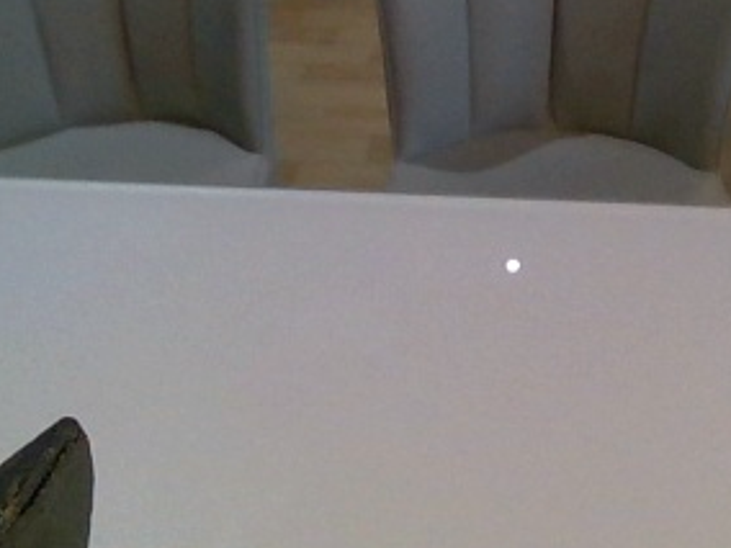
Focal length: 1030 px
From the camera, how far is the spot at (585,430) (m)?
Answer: 0.594 meters from the camera.
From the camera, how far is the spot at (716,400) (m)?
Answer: 0.610 meters from the camera.
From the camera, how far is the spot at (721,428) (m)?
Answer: 0.591 meters from the camera.
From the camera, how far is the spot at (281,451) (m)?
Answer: 0.593 meters from the camera.
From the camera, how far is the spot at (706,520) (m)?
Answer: 0.533 meters from the camera.
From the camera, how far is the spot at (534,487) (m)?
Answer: 0.560 meters from the camera.
